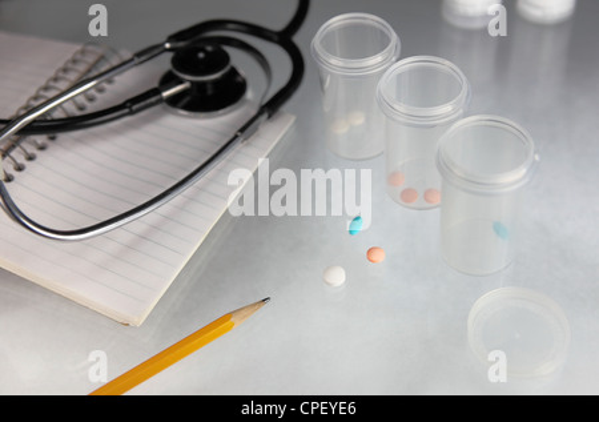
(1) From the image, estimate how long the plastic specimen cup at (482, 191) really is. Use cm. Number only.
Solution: 6.6
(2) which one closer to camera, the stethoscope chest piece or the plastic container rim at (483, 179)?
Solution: plastic container rim
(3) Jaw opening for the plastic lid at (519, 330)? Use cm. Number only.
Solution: 4.2
